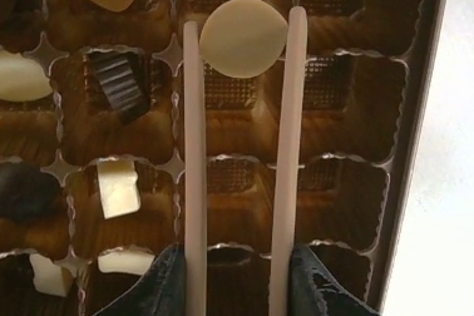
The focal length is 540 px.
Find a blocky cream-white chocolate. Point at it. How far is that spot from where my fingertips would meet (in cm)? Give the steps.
Where the fingertips would meet: at (238, 253), depth ≈ 14.9 cm
Blocky cream-white chocolate: at (118, 177), depth ≈ 21.8 cm
Forward = object depth - fingertip depth = 21.8 - 14.9 = 6.9 cm
Right of the fingertips ≈ -4.9 cm
Down from the fingertips ≈ -2.2 cm
Distance = √(forward² + right² + down²) = √(6.9² + (-4.9)² + (-2.2)²) = 8.7 cm
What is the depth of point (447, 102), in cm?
26.0
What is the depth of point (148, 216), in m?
0.23
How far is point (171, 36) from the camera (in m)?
0.19
